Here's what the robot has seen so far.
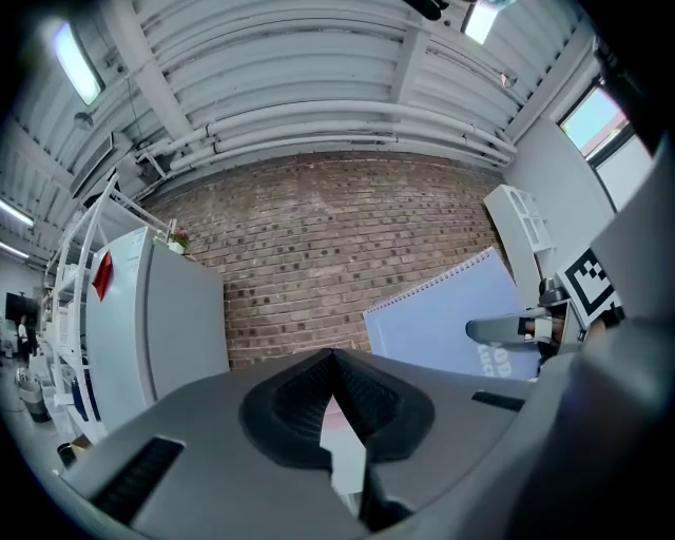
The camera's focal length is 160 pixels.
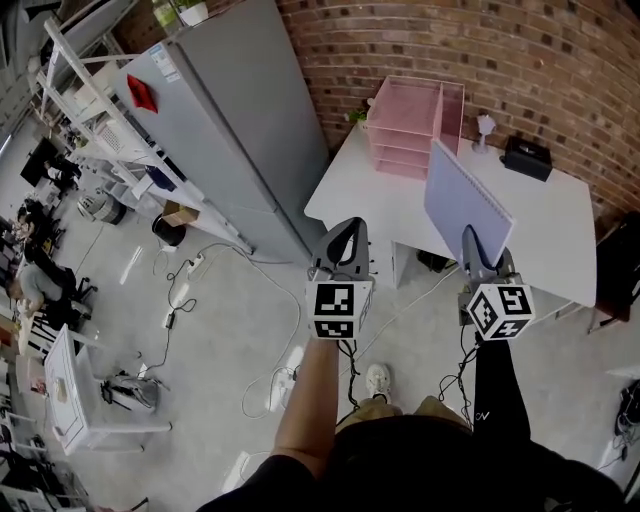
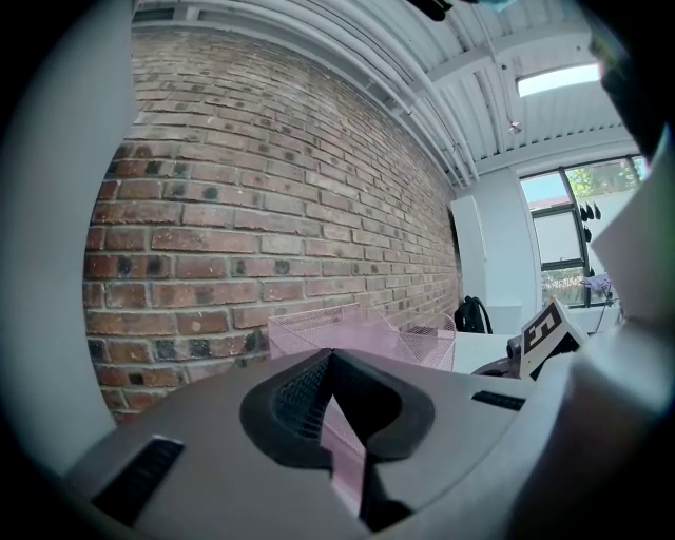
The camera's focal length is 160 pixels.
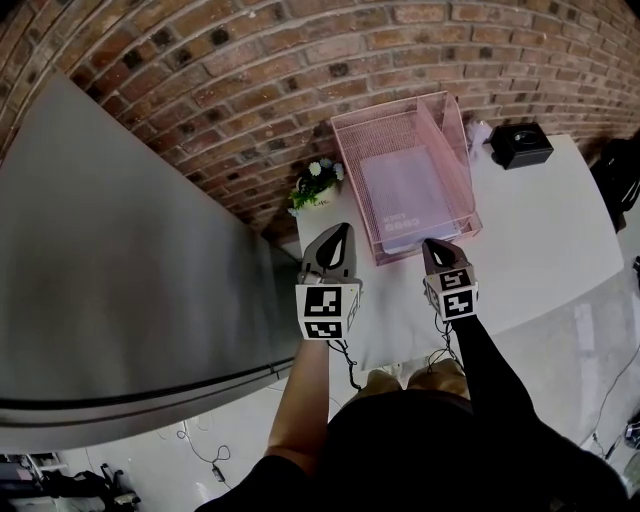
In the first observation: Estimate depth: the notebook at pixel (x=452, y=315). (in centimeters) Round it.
20 centimetres
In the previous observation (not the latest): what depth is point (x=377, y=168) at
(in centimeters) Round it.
72 centimetres
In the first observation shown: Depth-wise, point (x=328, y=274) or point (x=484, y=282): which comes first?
point (x=484, y=282)
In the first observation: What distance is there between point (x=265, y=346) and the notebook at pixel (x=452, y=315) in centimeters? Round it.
91 centimetres
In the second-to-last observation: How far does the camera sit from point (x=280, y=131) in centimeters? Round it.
41 centimetres
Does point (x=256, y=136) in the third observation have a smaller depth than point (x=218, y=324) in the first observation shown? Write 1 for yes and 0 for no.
1
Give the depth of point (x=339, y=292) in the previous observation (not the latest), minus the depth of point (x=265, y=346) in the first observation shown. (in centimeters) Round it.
-31 centimetres
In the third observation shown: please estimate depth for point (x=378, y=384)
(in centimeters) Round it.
6 centimetres
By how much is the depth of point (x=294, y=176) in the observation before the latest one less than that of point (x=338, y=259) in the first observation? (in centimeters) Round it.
53 centimetres
